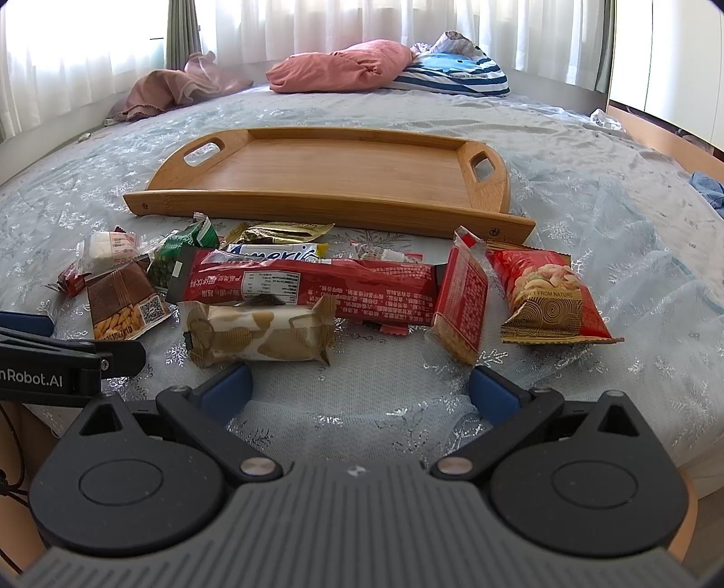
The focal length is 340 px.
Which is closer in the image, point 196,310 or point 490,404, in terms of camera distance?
point 490,404

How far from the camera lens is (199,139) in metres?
0.373

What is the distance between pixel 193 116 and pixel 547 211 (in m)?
0.808

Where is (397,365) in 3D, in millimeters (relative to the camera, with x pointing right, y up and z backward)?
(18, -35, -152)

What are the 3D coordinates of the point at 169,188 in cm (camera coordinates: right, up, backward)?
(-20.0, 10.7, -30.8)

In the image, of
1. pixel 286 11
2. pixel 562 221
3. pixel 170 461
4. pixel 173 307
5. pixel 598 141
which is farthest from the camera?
pixel 286 11

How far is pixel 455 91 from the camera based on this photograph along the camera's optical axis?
112.9cm

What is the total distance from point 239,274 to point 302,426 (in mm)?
78

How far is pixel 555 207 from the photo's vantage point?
29.5 cm

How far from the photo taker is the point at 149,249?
0.750 ft

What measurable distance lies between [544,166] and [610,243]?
0.713ft

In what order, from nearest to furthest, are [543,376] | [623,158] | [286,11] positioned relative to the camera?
[543,376], [623,158], [286,11]

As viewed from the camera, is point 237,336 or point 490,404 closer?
point 490,404

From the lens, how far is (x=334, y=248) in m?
0.232

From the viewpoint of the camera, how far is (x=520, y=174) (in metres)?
0.332

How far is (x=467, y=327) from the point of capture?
15.7cm

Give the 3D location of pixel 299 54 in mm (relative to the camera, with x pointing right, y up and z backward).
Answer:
(-232, 914, -1076)

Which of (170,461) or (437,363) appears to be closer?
(170,461)

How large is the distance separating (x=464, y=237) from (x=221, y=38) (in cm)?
201.4

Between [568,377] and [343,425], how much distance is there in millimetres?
107

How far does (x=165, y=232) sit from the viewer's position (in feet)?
0.837

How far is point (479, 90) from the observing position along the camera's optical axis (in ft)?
3.655

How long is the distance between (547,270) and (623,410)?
10.5 cm
